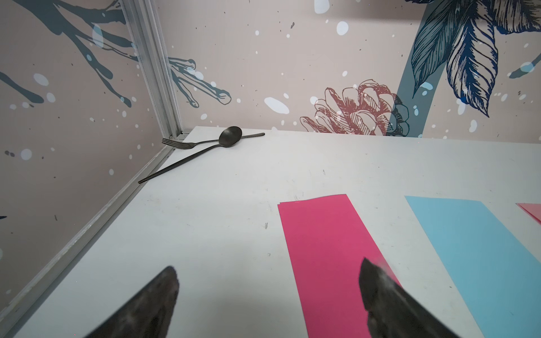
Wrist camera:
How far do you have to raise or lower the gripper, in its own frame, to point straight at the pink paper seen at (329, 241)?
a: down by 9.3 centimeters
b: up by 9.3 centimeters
a
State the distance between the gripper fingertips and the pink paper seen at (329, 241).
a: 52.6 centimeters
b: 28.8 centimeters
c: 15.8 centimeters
c
